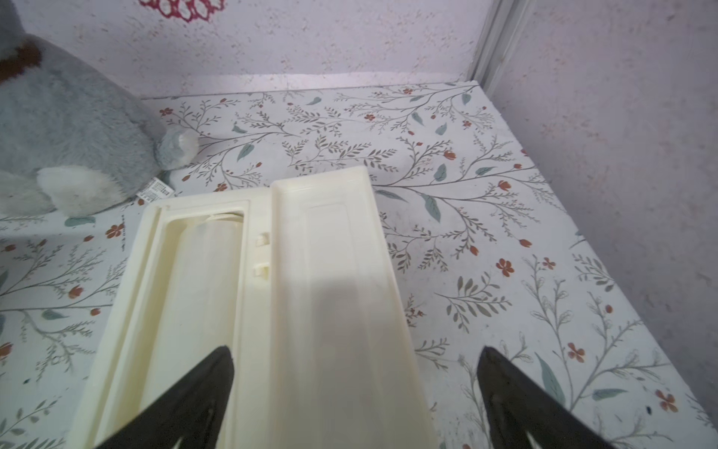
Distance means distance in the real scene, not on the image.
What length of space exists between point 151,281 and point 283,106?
11.75 inches

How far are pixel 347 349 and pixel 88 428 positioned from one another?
12.4 cm

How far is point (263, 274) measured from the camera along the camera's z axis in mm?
155

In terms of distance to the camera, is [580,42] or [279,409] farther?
[580,42]

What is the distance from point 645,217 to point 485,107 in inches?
9.19

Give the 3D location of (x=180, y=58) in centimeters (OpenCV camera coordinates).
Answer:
(-27.4, -23.6, 39.1)

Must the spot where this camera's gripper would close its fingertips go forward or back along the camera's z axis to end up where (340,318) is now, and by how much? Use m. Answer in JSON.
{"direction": "forward", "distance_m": 0.051}

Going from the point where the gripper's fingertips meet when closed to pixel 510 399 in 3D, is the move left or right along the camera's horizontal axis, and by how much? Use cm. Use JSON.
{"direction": "right", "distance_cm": 4.7}

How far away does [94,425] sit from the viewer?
0.118 m

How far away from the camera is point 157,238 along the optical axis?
6.75 inches

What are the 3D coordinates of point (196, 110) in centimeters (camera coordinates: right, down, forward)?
(-23.7, -15.2, 37.2)

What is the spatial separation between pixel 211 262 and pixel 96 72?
0.233 m

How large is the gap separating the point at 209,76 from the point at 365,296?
0.447 m

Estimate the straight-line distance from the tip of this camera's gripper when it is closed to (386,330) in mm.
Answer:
48

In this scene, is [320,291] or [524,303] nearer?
[320,291]

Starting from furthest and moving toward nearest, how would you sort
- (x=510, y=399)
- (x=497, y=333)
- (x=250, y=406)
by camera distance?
(x=497, y=333), (x=250, y=406), (x=510, y=399)

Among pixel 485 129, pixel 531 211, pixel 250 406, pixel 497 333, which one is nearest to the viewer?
pixel 250 406

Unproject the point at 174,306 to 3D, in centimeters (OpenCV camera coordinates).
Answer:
(-11.6, 5.1, 15.9)

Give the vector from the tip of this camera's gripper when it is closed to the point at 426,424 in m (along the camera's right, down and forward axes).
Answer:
(0.032, 0.036, 0.020)

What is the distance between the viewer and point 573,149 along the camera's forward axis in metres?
0.313

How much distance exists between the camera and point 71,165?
0.751ft

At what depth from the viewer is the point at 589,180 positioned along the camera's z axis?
0.972ft

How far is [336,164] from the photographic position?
0.319 meters

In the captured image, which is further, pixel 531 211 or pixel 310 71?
pixel 310 71

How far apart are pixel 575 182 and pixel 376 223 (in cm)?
29.7

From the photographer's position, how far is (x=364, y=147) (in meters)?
0.336

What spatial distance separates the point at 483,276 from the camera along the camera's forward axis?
0.790 feet
